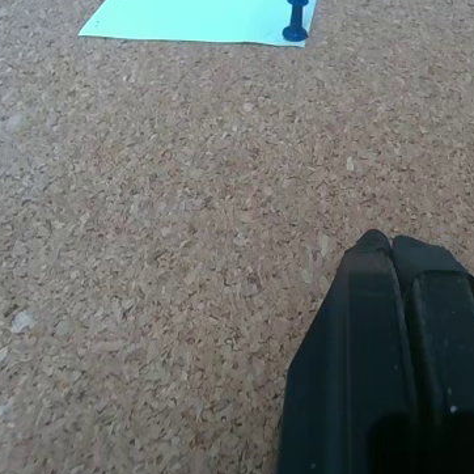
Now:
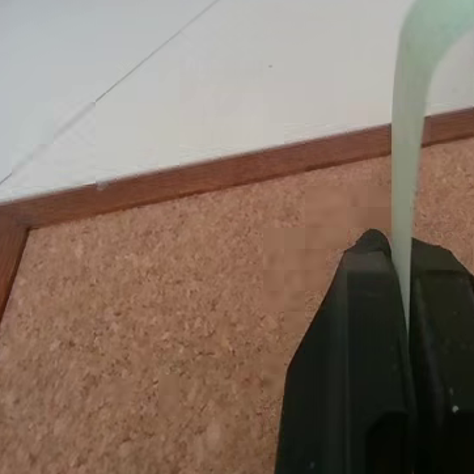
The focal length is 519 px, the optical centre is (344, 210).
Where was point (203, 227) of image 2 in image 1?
out of view
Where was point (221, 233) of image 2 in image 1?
out of view
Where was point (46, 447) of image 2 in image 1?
out of view
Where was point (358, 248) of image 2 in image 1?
on the gripper
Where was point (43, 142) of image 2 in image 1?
out of view
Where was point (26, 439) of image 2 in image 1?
out of view
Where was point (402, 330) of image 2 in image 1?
on the gripper
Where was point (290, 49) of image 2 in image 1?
out of view
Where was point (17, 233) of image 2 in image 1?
out of view
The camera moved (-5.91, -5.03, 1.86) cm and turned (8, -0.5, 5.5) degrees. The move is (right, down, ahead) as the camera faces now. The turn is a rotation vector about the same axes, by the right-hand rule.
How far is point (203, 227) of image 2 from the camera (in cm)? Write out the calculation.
In image 1: out of view, so can't triangulate
Depth by eye ≈ 18.2 cm
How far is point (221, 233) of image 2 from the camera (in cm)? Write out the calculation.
In image 1: out of view, so can't triangulate
Depth by eye ≈ 17.8 cm
